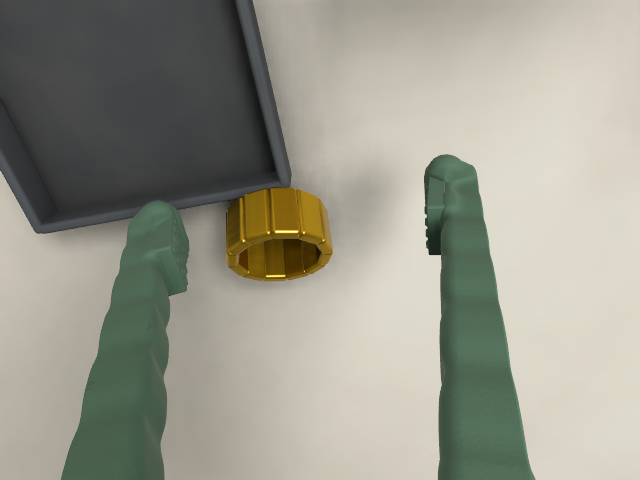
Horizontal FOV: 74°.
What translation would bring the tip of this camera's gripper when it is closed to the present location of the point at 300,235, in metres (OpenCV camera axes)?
(-0.001, 0.012, 0.010)

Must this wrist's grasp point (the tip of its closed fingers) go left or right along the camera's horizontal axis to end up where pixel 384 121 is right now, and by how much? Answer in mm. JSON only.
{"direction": "right", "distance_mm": 38}

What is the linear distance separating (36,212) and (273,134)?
11.9cm

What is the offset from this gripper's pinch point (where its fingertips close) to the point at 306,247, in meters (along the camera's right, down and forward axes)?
(0.000, 0.018, 0.046)

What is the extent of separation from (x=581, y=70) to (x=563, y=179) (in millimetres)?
53

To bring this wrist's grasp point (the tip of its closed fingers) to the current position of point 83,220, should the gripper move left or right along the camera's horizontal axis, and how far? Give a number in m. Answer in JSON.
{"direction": "left", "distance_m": 0.104}

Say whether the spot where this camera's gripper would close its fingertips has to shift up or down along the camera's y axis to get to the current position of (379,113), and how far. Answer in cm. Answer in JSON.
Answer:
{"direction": "up", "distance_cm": 4.7}

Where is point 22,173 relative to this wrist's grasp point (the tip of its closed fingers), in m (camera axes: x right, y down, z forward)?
(-0.130, -0.016, 0.022)

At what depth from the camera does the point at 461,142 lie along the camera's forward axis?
0.211m

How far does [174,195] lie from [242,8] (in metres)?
0.089

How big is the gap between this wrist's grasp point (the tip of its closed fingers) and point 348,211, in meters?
0.059

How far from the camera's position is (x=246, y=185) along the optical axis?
0.197m

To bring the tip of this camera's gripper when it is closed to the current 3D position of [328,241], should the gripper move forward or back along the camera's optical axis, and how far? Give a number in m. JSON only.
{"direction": "forward", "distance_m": 0.021}

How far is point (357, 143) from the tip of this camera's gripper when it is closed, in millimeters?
57

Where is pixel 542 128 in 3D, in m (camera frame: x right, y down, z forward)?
(0.109, -0.055, 0.209)

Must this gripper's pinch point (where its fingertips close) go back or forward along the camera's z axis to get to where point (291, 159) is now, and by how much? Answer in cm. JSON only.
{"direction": "forward", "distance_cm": 4.1}

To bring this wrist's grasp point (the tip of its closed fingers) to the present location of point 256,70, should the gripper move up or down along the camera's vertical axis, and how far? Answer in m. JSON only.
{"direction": "up", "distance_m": 0.054}

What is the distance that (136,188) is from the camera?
0.694 ft

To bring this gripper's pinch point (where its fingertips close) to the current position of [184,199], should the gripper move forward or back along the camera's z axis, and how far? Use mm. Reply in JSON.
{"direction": "forward", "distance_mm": 24}

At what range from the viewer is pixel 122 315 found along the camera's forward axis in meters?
0.107
